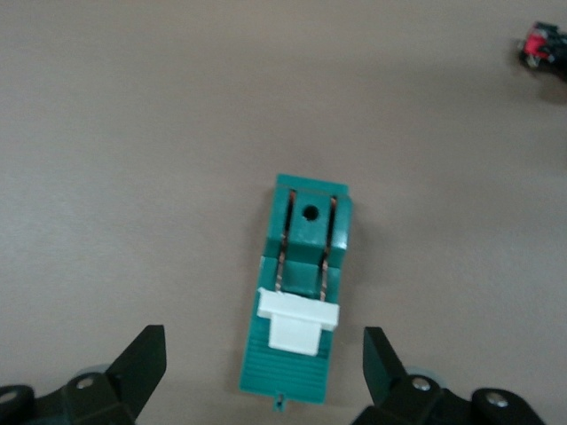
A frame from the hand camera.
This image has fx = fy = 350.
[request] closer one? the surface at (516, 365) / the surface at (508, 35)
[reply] surface at (516, 365)
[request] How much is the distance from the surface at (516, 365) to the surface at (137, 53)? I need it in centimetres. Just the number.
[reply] 33
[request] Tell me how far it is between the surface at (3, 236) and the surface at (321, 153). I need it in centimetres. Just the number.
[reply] 21
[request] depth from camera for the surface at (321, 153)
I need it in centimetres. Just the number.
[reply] 24
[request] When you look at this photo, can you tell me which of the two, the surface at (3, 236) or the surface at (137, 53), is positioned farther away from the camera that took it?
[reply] surface at (137, 53)
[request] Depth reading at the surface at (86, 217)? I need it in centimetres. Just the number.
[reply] 22
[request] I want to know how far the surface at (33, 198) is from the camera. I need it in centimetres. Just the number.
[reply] 22
